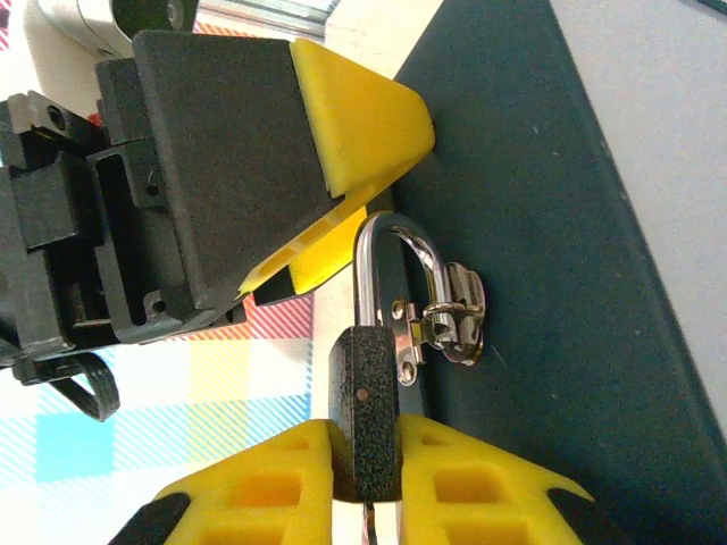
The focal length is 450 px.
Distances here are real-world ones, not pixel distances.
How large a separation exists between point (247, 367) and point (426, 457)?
0.611 metres

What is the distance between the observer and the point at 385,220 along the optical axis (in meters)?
0.107

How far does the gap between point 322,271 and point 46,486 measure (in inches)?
23.83

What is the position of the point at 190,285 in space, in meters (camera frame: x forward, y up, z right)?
(0.092, -0.002, -0.035)

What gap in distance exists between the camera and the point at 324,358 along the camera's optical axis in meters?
0.578

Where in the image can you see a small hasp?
(454, 318)

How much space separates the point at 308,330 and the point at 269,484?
615 mm

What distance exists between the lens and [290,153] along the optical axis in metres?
0.093

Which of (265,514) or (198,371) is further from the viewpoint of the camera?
(198,371)

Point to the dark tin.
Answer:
(545, 284)

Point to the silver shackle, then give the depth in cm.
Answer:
[365,273], 9.3 cm

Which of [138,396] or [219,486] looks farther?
[138,396]

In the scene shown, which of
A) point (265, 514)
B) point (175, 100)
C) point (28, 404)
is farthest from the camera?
point (28, 404)

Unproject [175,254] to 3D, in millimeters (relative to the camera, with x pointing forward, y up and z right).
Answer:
(103, 4, -42)

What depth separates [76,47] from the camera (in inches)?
5.44

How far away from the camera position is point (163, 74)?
0.092 m

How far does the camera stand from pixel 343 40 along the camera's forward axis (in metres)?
0.545

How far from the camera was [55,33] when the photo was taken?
134 mm

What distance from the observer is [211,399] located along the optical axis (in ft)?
2.071

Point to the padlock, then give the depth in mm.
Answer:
[366,397], 74 mm

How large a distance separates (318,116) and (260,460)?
0.067m
